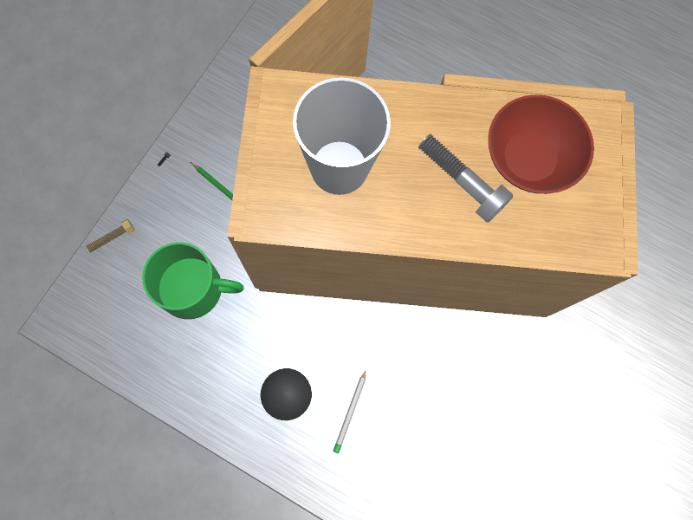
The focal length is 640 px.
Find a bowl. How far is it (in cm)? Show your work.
Position in the image: (540, 144)
Edge pixels: (488, 144), (593, 144)
Span in pixels = 593 - 488 = 105 px
Actual span ~ 10.4 cm
Distance from the camera = focal length * actual span / span in pixels = 640 * 10.4 / 105 = 63.4 cm
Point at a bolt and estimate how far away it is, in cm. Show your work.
Position in the image: (467, 179)
Edge pixels: (426, 136), (500, 210)
Span in pixels = sqrt((500 - 426)**2 + (210 - 136)**2) = 105 px
Actual span ~ 10.7 cm
Distance from the camera = focal length * actual span / span in pixels = 640 * 10.7 / 105 = 65.2 cm
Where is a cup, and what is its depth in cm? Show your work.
Position in the image: (340, 132)
Edge pixels: (312, 176), (363, 82)
Span in pixels = sqrt((363 - 312)**2 + (176 - 82)**2) = 107 px
Actual span ~ 9.9 cm
Distance from the camera = focal length * actual span / span in pixels = 640 * 9.9 / 107 = 59.2 cm
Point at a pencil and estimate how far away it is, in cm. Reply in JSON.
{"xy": [349, 413], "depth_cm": 85.0}
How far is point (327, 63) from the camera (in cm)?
84.4
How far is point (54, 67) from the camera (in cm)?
195.2
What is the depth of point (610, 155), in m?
0.679
